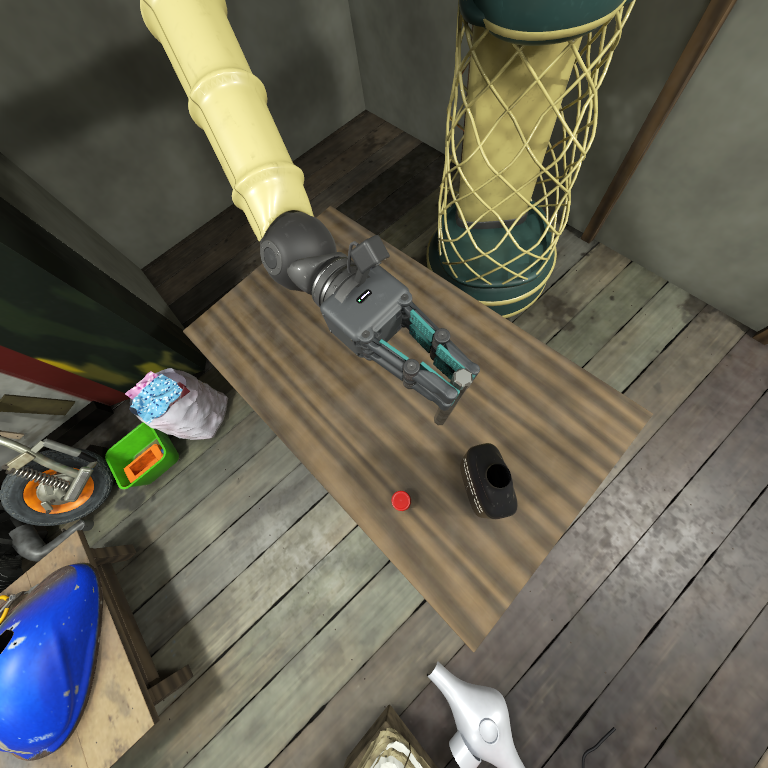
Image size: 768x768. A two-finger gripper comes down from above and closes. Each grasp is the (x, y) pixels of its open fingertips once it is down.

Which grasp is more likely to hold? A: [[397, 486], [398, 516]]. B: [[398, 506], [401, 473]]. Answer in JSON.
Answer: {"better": "A", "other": "finger_hits_object"}

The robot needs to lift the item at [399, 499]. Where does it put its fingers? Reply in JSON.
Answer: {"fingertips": [[397, 515], [405, 487]]}

